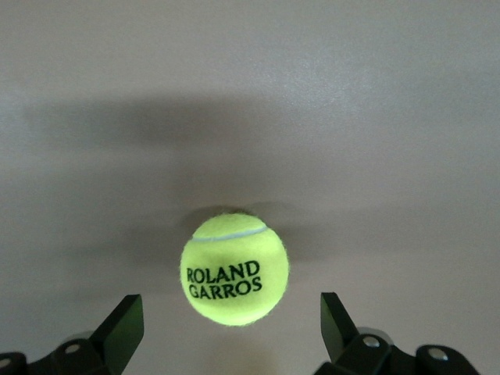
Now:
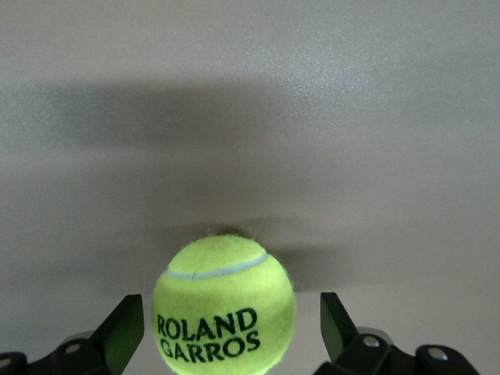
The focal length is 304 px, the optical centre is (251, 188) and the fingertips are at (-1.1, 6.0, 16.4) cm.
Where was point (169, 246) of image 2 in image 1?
[190, 224]
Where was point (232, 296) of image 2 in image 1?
[241, 252]
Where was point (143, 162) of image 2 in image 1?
[160, 161]
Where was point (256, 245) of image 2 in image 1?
[259, 220]
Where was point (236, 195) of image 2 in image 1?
[243, 184]
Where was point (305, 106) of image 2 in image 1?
[296, 116]
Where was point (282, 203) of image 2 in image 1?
[280, 190]
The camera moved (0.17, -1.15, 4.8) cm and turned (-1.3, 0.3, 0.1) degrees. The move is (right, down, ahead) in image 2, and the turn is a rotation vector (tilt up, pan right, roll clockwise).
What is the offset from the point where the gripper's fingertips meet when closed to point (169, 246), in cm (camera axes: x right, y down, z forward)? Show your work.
In image 1: (190, 224)
Lens distortion: small
Corrected for the turn = (190, 224) rotated by (1.3, -0.3, -0.1) degrees = (189, 217)
Shift in y = 217 − 246 = -29 px
Pixels from centre = 217 − 188 = 29 px
Depth = (focal length × move down − pixels from centre × move ahead) ÷ shift = (304 × (-1.15) − 29 × 4.8) ÷ (-29) = (-349.6 − 139.2) ÷ (-29) = -488.8 ÷ (-29) = 16.9 cm
Right of the camera = (x − centre x) × depth ÷ focal length = (169 − 251) × 16.9 ÷ 304 = -4.6 cm
Down from the camera = (y − centre y) × depth ÷ focal length = (246 − 188) × 16.9 ÷ 304 = 3.2 cm
Offset = (right, down, depth) − fingertips = (-4.6, 3.2, 16.9) − (-1.1, 6.0, 16.4) = (-3.5, -2.8, 0.5) cm
Is that point where the fingertips would close? no
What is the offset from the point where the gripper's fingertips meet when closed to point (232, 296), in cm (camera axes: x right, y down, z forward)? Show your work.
In image 1: (241, 252)
Lens distortion: small
Corrected for the turn = (241, 252) rotated by (1.3, -0.3, -0.1) degrees = (240, 245)
Shift in y = 245 − 296 = -51 px
Pixels from centre = 245 − 188 = 57 px
Depth = (focal length × move down − pixels from centre × move ahead) ÷ shift = (304 × (-1.15) − 57 × 4.8) ÷ (-51) = (-349.6 − 273.6) ÷ (-51) = -623.2 ÷ (-51) = 12.2 cm
Right of the camera = (x − centre x) × depth ÷ focal length = (232 − 251) × 12.2 ÷ 304 = -0.8 cm
Down from the camera = (y − centre y) × depth ÷ focal length = (296 − 188) × 12.2 ÷ 304 = 4.3 cm
Offset = (right, down, depth) − fingertips = (-0.8, 4.3, 12.2) − (-1.1, 6.0, 16.4) = (0.3, -1.7, -4.2) cm
Is that point where the fingertips would close? no
